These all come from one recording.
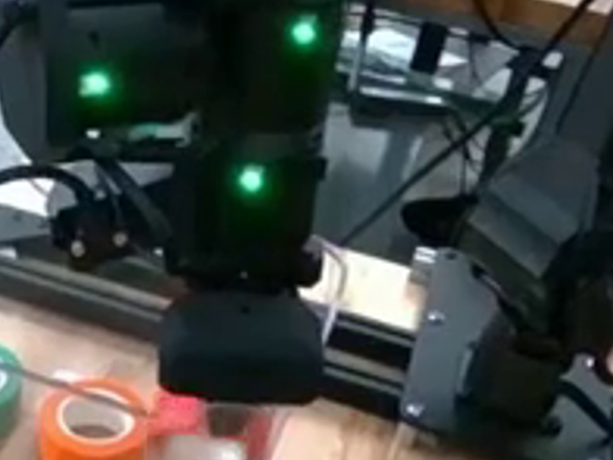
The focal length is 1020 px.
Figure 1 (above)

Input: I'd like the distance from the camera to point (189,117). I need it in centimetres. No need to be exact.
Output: 39 cm.
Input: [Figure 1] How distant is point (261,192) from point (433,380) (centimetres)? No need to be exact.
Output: 29 cm.
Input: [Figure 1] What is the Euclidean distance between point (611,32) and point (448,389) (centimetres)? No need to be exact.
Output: 23 cm.
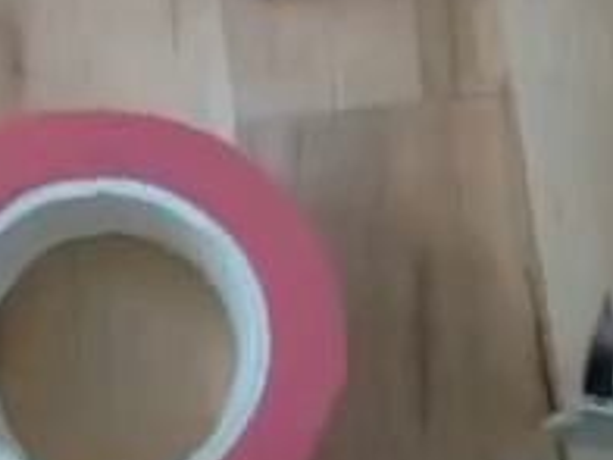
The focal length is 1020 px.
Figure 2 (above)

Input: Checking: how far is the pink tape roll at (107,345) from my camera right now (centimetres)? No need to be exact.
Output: 15 cm.
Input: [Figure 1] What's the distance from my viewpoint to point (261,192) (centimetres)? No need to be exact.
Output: 41 cm.
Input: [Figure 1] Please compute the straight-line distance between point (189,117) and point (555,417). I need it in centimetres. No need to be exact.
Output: 37 cm.
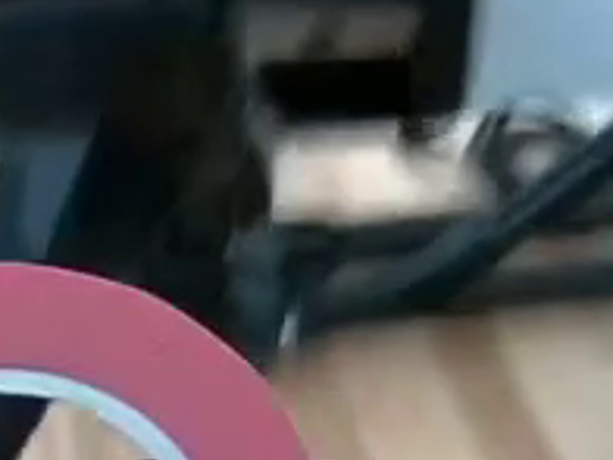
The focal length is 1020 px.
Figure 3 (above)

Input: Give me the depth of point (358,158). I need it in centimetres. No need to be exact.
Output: 73 cm.
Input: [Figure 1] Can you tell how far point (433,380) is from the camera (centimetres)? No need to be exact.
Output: 66 cm.
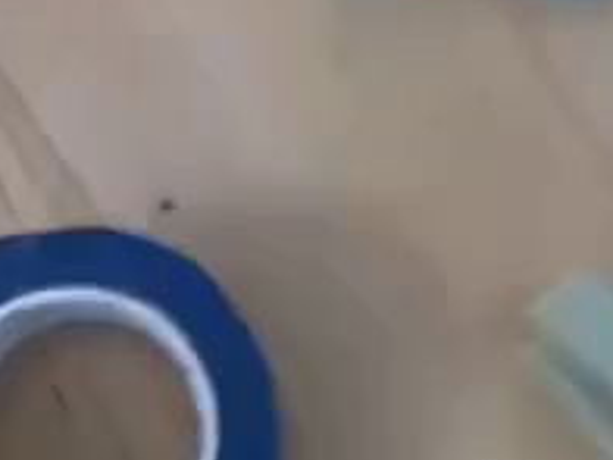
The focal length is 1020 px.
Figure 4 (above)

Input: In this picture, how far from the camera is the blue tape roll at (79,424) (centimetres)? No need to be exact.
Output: 17 cm.
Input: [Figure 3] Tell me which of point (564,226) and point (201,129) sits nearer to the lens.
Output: Point (201,129).
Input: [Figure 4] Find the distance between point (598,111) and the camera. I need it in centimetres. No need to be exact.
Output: 19 cm.
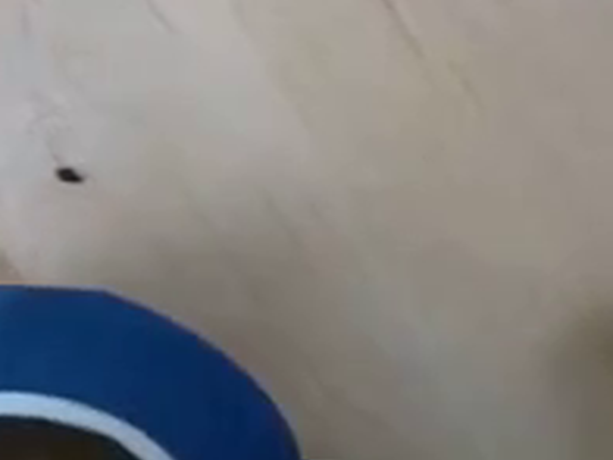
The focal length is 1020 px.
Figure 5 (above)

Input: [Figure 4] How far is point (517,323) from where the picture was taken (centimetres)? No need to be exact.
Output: 18 cm.
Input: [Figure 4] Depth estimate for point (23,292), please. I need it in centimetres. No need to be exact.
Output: 15 cm.
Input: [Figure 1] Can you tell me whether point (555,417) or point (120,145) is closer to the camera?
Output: Point (120,145).
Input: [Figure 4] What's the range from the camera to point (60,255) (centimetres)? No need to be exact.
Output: 15 cm.
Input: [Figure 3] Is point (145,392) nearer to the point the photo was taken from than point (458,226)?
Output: Yep.
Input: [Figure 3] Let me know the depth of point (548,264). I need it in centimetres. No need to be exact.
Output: 65 cm.
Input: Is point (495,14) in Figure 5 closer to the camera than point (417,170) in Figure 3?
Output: Yep.
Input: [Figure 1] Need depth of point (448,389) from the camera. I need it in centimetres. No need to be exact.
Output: 66 cm.
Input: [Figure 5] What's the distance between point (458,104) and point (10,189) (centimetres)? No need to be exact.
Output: 5 cm.
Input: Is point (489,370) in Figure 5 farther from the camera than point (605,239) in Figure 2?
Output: Nope.
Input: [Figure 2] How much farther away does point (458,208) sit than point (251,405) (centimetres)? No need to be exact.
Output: 3 cm.
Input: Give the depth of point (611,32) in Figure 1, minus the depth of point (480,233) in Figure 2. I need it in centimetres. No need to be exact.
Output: 39 cm.
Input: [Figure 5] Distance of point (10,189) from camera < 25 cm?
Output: Yep.
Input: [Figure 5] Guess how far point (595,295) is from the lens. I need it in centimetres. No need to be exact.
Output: 11 cm.
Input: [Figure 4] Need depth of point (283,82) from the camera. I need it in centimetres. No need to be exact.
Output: 19 cm.
